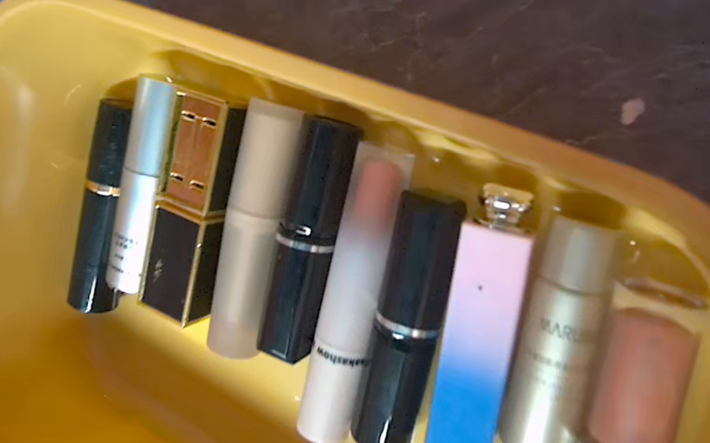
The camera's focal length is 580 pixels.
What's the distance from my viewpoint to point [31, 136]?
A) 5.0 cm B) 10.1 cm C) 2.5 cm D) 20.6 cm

D) 20.6 cm

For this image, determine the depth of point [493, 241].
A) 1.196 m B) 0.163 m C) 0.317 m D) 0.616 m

B) 0.163 m

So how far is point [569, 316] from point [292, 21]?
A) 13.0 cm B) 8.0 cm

A) 13.0 cm

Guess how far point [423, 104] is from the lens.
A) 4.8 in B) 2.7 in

A) 4.8 in

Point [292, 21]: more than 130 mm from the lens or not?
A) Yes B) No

A) Yes

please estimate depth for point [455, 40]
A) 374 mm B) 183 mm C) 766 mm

B) 183 mm

